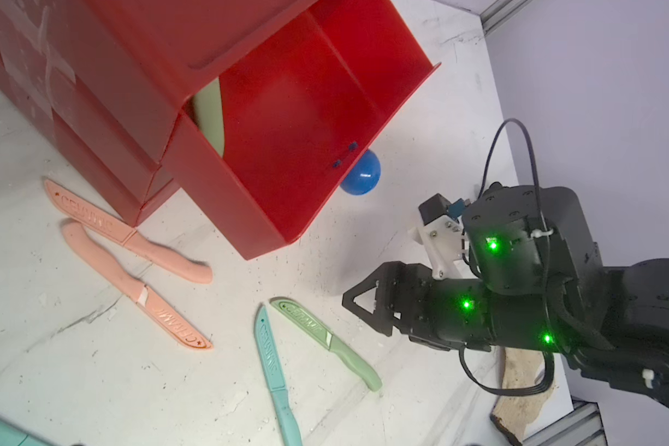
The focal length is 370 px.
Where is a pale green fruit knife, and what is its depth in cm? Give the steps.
Pixel: (294, 311)
Opposite edges: (278, 297), (381, 386)
Size in pixels = √((381 − 278)² + (386 − 297)²) = 136 px
Real size ≈ 17.0 cm
Distance = focal length × real size ÷ size in pixels = 370 × 17.0 ÷ 136 = 46.2 cm
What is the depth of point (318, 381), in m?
0.42
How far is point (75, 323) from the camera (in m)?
0.32
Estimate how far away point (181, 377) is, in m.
0.35
